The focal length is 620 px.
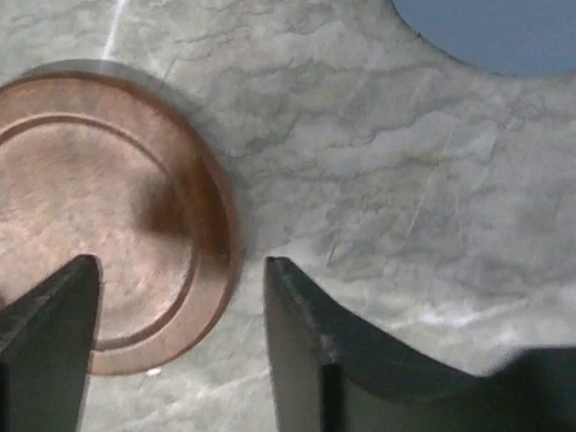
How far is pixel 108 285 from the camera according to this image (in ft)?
0.58

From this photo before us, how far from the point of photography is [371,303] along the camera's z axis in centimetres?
17.3

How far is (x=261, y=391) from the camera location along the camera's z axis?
0.18 metres

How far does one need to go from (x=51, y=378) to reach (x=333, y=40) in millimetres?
100

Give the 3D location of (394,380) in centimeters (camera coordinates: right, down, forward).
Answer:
(1.2, 1.9, 7.6)

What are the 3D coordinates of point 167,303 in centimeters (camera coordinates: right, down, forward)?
(-3.5, 2.5, 17.4)

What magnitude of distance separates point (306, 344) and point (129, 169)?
8.9 centimetres

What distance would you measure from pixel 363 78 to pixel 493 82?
30mm

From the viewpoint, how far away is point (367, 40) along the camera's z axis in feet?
0.49

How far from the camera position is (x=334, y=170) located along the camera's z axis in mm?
161

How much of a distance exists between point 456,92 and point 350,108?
0.082 ft

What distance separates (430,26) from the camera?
0.477 feet

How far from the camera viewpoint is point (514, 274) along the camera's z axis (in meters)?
0.17

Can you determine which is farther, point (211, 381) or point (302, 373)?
point (211, 381)

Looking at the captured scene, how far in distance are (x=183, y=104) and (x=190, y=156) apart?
1.4cm

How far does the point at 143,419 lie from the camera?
19.2 centimetres

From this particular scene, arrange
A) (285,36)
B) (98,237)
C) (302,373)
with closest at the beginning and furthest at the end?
1. (302,373)
2. (285,36)
3. (98,237)

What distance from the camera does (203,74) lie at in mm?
155

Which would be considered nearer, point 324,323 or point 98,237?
point 324,323

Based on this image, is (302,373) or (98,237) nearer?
(302,373)

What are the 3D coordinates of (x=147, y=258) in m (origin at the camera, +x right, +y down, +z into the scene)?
(-0.040, 0.012, 0.171)

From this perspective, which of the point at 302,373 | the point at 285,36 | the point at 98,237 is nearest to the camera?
the point at 302,373

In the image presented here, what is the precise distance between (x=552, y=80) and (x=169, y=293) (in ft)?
0.37
